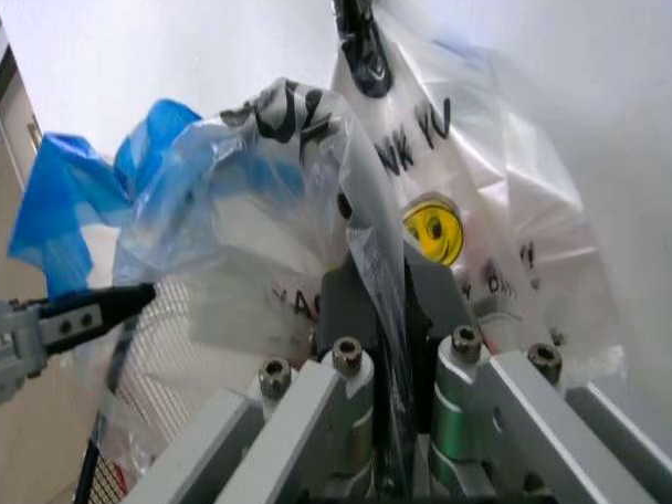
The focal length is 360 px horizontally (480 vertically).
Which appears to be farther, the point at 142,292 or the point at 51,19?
the point at 51,19

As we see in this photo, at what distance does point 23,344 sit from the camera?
186mm

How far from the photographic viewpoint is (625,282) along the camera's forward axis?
0.35 meters

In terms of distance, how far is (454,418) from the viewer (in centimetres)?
9.0

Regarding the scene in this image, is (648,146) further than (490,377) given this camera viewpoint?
Yes

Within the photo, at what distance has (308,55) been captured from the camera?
47.2cm

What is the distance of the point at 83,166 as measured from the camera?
0.646ft

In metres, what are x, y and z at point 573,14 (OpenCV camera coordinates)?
(0.222, -0.166, 0.334)

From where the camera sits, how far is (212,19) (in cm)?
53.7

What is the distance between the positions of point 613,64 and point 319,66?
0.31 meters

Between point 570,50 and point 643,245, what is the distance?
156mm

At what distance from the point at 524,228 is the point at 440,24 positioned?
0.19 meters

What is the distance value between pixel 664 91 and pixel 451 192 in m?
0.19

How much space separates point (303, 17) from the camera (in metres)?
0.47

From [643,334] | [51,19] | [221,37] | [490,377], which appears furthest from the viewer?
[51,19]

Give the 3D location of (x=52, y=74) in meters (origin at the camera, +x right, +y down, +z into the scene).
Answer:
(-0.589, -0.276, 0.749)

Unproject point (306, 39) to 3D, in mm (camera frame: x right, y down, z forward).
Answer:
(-38, -207, 470)

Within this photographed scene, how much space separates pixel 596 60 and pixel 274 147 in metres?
0.34

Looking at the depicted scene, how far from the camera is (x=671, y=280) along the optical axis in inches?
13.07

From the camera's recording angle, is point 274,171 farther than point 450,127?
No

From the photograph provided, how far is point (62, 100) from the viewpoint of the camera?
752mm

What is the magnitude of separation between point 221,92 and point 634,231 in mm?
536

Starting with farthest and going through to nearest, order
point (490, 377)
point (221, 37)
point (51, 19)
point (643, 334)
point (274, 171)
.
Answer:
point (51, 19), point (221, 37), point (643, 334), point (274, 171), point (490, 377)
